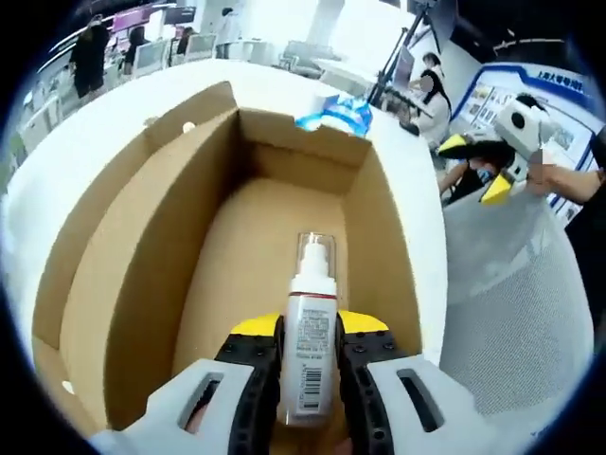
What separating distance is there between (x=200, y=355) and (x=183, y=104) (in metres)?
0.26

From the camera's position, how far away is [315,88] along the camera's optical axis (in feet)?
2.01

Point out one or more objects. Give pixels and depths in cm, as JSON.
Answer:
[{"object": "barcode label", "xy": [311, 332], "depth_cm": 9.2}]

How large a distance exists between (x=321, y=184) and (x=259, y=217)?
0.09 metres

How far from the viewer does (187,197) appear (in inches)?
4.78

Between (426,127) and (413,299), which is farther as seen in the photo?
(426,127)

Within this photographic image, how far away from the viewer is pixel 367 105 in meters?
0.42

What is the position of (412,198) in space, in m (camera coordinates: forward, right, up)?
(0.336, 0.190, 0.050)

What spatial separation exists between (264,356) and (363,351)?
0.131ft

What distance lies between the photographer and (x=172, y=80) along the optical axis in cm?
42.4

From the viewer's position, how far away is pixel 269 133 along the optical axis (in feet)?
0.64

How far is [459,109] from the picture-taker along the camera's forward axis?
2776mm

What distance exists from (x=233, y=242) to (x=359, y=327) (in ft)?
0.46

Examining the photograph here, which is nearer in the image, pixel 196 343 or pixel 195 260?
pixel 196 343

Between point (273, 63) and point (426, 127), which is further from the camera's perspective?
point (273, 63)

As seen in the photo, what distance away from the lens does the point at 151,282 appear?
8.6 centimetres

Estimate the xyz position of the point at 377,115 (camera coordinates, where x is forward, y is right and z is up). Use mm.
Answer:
(620, 243, 400)

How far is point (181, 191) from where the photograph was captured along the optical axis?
11.1 centimetres
